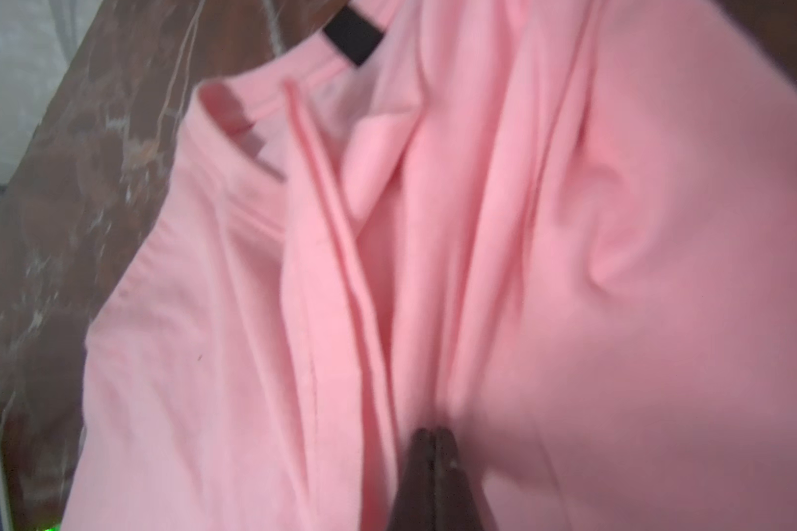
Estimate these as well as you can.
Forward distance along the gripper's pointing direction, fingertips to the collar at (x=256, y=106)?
4 in
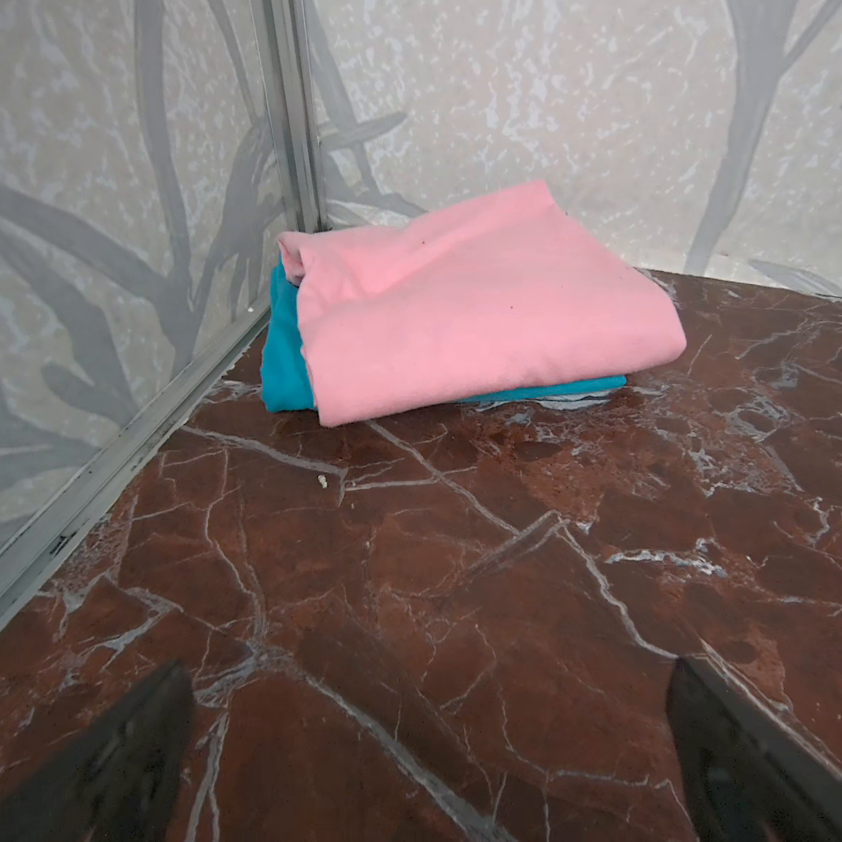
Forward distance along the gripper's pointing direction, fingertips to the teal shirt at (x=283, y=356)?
8 in
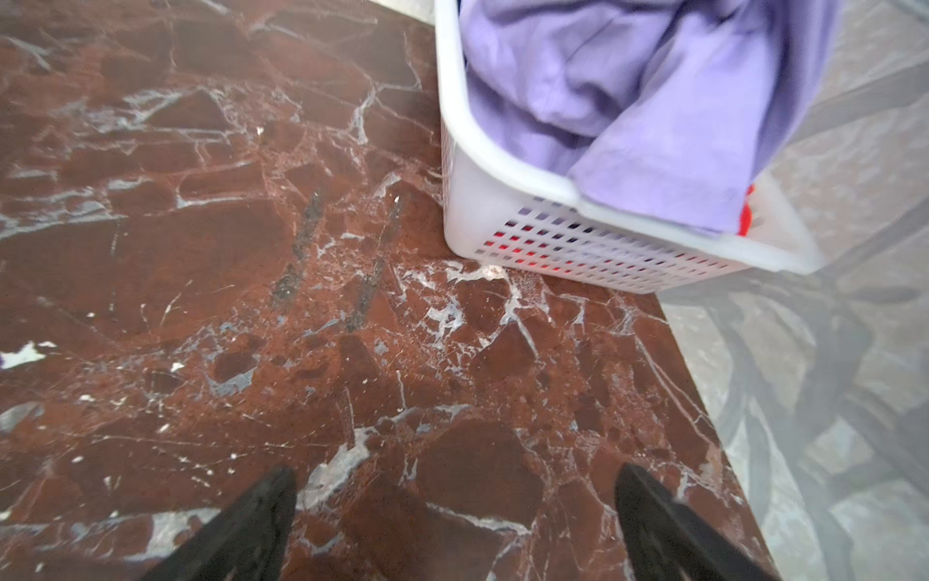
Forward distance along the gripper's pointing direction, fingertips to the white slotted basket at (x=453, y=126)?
3 in
